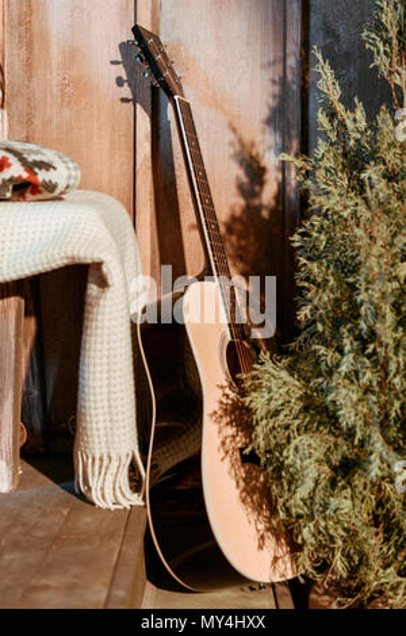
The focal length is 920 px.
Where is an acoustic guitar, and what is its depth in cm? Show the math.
Position in the image: (196, 402)
Endpoints: (156, 37), (221, 585)
Size in the image = sqrt((221 - 156)^2 + (585 - 37)^2) = 552 px
Real size: about 94.9 cm
Distance from the camera = focal length * real size / size in the image = 920 * 94.9 / 552 = 158.2 cm
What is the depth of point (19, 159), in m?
1.617
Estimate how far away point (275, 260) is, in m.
1.997
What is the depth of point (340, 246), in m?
1.559
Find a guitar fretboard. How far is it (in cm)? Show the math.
Position in the image: (207, 217)
Endpoints: (180, 98), (240, 338)
Size in the image = sqrt((240 - 180)^2 + (338 - 98)^2) = 247 px
Real size: about 47.4 cm
Distance from the camera = focal length * real size / size in the image = 920 * 47.4 / 247 = 176.6 cm
